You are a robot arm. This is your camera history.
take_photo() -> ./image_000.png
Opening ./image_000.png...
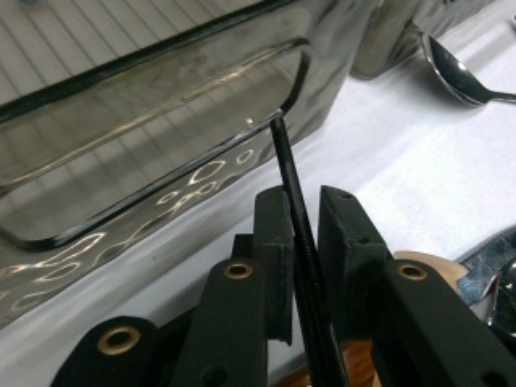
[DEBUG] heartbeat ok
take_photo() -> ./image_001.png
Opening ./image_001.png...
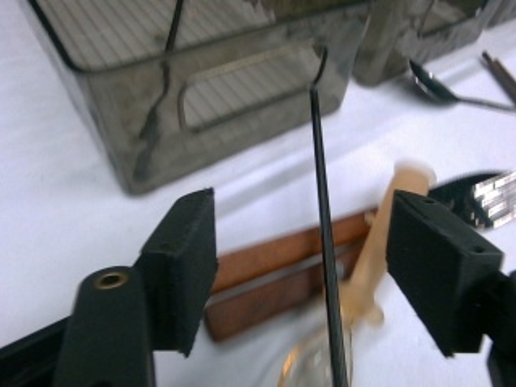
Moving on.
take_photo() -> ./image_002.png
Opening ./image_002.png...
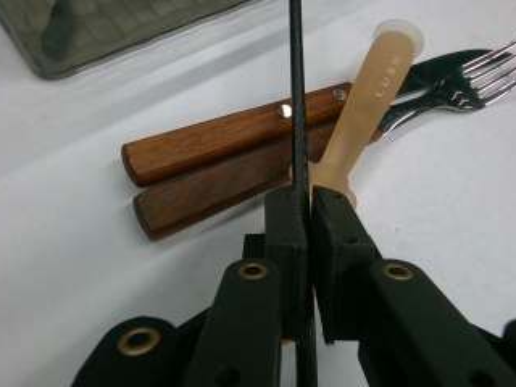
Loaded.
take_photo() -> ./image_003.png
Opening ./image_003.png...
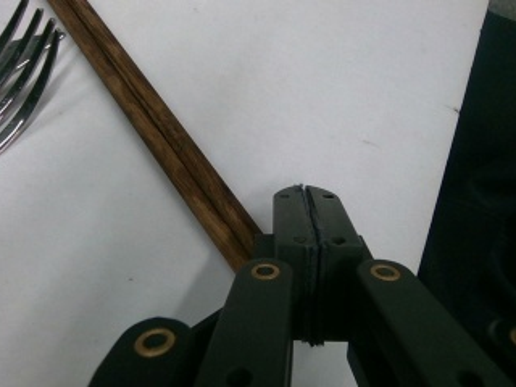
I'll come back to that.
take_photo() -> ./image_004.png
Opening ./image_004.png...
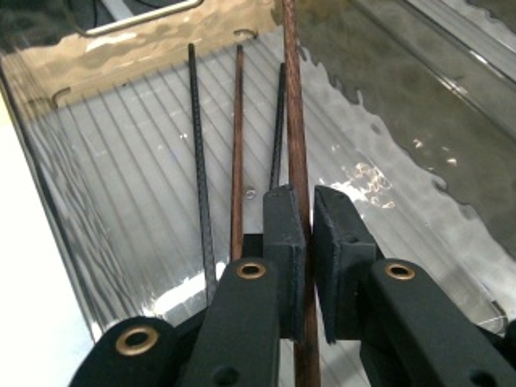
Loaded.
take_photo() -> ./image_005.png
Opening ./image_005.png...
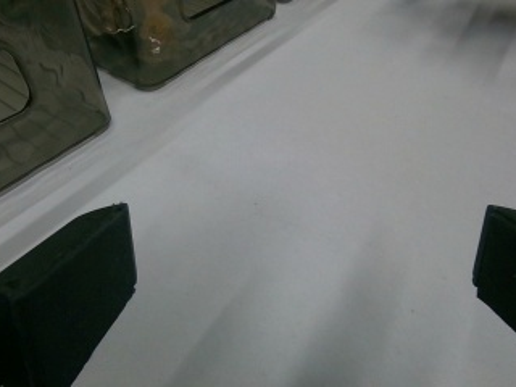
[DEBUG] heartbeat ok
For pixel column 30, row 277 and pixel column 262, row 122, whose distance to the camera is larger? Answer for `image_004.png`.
Pixel column 262, row 122

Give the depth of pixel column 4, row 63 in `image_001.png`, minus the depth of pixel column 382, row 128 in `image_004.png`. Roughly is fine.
5 centimeters

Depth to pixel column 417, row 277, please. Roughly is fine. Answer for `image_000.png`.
7 centimeters

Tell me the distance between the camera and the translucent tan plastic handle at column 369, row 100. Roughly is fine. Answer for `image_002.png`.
13 centimeters

